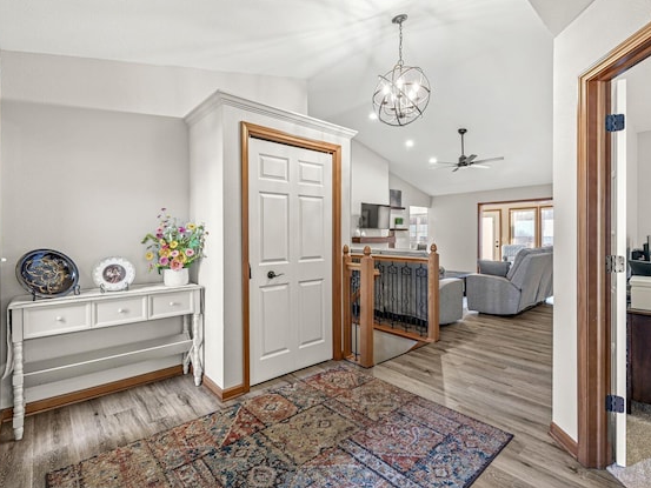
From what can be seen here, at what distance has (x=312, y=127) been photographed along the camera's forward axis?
10.5ft

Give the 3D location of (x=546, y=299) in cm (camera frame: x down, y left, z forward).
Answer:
(102, -408, 606)

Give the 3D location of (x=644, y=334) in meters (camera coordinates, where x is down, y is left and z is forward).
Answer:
(0.61, -2.15, 2.18)

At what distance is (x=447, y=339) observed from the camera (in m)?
4.04

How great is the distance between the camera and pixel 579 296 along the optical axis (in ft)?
5.86

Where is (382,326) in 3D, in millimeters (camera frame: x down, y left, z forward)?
(1144, -794, 4696)

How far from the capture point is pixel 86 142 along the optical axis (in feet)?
9.07

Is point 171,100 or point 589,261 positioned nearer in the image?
point 589,261

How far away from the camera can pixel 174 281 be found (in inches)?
113

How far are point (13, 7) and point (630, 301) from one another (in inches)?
173

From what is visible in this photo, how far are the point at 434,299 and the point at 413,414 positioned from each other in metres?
1.86

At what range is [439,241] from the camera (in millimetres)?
10203

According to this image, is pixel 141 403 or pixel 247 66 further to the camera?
pixel 247 66

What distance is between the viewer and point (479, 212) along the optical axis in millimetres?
9338

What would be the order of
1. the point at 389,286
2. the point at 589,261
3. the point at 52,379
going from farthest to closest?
the point at 389,286 → the point at 52,379 → the point at 589,261

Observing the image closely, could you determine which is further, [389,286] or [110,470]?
[389,286]

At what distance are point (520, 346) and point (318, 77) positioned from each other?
398cm

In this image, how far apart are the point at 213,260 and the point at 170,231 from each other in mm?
458

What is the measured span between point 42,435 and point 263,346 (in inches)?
58.0

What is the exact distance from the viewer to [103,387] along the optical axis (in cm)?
282

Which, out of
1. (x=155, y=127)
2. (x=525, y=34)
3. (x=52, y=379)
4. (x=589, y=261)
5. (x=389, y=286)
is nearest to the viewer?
(x=589, y=261)

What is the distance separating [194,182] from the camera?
3.09 meters

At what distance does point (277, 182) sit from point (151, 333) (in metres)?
1.69
